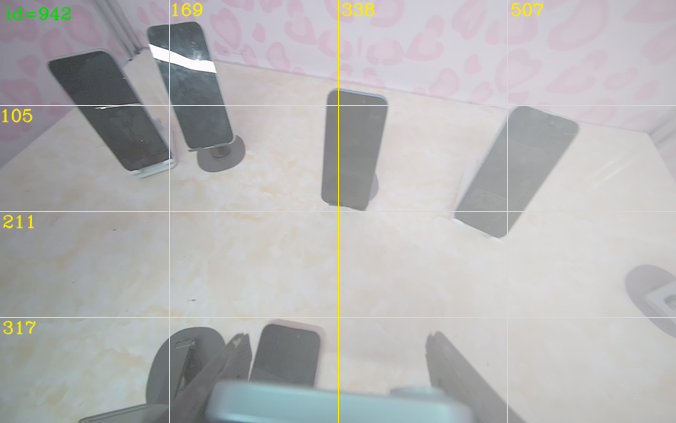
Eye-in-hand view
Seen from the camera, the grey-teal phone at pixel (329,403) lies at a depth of six centimetres.
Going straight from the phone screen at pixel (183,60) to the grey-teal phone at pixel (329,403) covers forty centimetres.
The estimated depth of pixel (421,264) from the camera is thirty-two centimetres.
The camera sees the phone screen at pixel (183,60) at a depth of thirty-two centimetres.
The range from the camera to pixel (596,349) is twenty-seven centimetres.
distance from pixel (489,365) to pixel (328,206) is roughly twenty-seven centimetres
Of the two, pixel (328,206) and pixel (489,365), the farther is pixel (328,206).
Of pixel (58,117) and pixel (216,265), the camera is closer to pixel (216,265).
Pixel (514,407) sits twenty-five centimetres from the camera.
